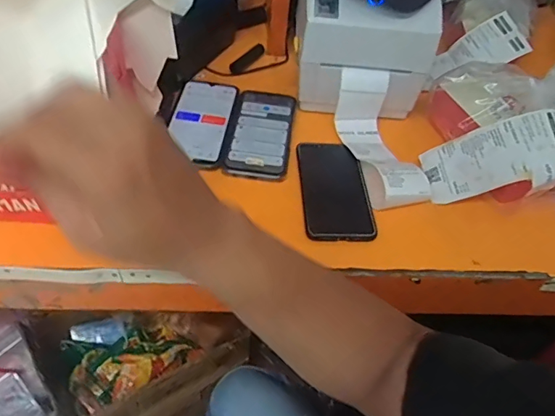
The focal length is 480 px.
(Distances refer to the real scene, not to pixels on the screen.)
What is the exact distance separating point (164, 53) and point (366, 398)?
371mm

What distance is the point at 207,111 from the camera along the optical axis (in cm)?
66.0

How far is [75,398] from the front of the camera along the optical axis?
3.045 feet

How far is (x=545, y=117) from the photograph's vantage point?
0.561 m

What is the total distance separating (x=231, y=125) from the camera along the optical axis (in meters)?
0.644

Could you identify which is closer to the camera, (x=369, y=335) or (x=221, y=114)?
(x=369, y=335)

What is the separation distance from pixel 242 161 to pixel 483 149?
288mm

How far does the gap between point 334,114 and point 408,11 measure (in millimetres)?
158

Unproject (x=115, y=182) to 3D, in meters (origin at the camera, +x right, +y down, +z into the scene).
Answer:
(-0.078, -0.012, 0.236)

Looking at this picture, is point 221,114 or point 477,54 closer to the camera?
point 221,114

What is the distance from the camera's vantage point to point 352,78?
0.628 metres

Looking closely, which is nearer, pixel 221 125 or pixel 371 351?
pixel 371 351

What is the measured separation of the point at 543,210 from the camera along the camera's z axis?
57.3cm

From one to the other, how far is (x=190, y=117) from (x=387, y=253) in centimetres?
31.2

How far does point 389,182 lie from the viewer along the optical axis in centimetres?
55.5

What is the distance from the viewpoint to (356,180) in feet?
1.950

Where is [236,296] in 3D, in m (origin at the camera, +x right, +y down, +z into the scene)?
(-0.025, 0.055, 0.299)

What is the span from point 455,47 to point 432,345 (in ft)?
1.971

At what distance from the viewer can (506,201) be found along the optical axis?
56.7 centimetres

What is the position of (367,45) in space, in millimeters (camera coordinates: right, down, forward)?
(112, -202, 599)

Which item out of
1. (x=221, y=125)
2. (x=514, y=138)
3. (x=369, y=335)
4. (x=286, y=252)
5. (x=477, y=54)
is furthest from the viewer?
(x=477, y=54)

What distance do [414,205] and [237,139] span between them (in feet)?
0.778

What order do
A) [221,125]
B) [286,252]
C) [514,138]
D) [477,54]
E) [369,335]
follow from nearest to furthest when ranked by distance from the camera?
[286,252] → [369,335] → [514,138] → [221,125] → [477,54]
